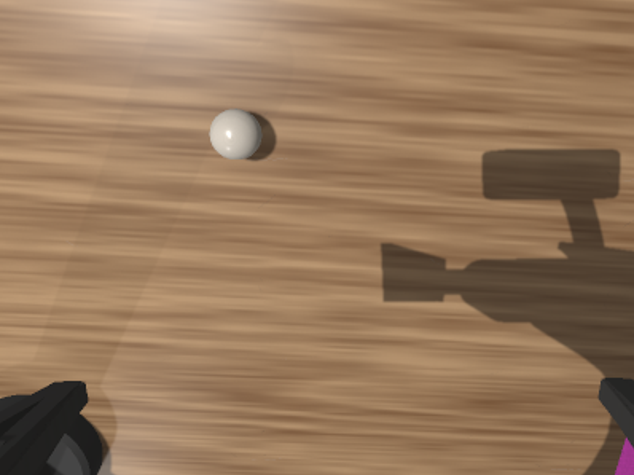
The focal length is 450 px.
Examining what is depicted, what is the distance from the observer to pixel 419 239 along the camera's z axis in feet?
0.882

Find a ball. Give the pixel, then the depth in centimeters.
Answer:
[236,134], 22.3 centimeters

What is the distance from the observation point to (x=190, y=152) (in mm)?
254

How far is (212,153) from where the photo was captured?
0.254 metres

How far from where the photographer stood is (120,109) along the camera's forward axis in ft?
0.809

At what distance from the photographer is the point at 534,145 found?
0.798ft

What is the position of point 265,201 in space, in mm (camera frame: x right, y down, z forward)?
(-30, -22, 264)

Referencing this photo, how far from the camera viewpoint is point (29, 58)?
238 millimetres

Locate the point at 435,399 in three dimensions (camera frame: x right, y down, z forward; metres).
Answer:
(0.082, 0.108, 0.314)

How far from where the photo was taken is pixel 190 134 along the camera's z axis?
25.0cm

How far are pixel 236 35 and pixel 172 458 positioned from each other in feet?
0.950

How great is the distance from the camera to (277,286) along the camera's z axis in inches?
11.23
